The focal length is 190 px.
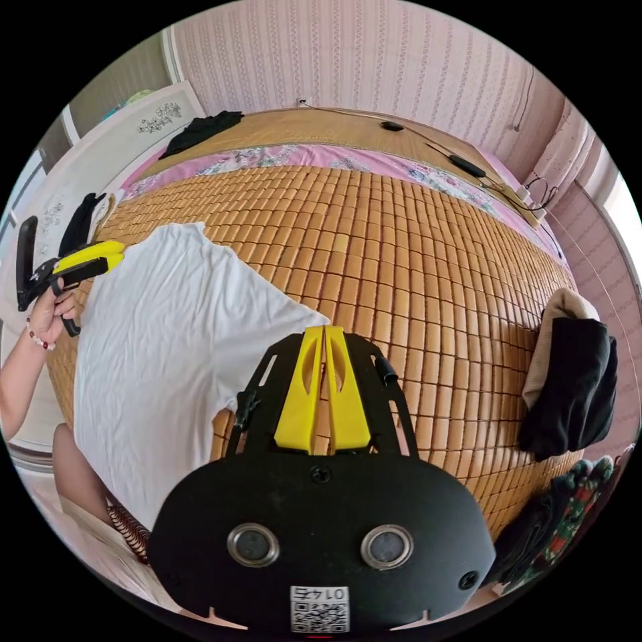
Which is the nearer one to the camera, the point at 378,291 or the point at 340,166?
the point at 378,291

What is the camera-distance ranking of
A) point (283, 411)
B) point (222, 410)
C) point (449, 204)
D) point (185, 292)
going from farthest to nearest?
point (449, 204) > point (185, 292) > point (222, 410) > point (283, 411)

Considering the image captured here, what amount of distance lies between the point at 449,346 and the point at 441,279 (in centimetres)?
10.1

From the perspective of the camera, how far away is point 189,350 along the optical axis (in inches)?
8.32

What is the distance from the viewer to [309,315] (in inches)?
8.70

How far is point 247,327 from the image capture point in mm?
219

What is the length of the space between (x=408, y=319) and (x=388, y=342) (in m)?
0.042

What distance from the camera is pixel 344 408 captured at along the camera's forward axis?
68 mm

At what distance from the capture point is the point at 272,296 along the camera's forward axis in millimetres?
231

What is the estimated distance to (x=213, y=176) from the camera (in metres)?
0.363

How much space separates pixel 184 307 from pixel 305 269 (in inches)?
7.34

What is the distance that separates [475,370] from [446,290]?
11.8cm

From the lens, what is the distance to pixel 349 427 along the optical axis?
6.1cm

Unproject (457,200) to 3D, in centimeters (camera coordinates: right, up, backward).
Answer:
(31.8, 29.5, -31.1)

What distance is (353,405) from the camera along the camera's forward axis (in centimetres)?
6.9

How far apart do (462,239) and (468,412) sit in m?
0.294

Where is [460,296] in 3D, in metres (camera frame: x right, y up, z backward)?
(0.204, 0.044, -0.229)

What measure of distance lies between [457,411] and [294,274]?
273 millimetres

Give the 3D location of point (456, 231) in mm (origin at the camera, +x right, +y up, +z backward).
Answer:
(256, 180, -274)

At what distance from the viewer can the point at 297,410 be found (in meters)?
0.067

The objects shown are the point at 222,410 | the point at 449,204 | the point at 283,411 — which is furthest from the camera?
the point at 449,204

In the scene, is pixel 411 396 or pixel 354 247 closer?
pixel 411 396

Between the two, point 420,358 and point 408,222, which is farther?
point 408,222
